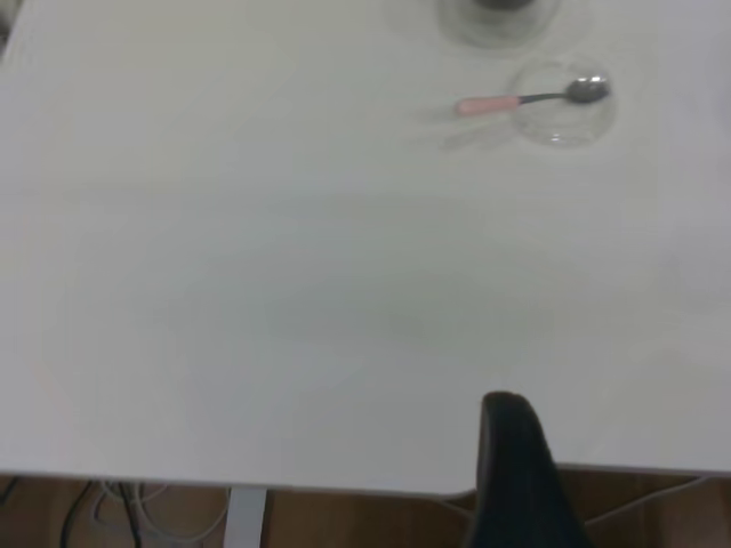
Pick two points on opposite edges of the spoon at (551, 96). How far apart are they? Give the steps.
Physical size ≈ 12.6 cm
Edges: (459, 113), (608, 86)
Apparent size = √((608 - 459)² + (113 - 86)²) = 151 px
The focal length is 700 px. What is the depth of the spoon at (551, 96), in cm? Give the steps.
Depth = focal length × physical size / apparent size = 700 × 12.6 / 151 = 58.4 cm
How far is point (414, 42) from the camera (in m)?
0.61
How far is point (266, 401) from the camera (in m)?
0.48
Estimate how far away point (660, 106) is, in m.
0.58
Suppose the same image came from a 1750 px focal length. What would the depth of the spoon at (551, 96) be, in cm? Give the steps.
Depth = focal length × physical size / apparent size = 1750 × 12.6 / 151 = 146.0 cm
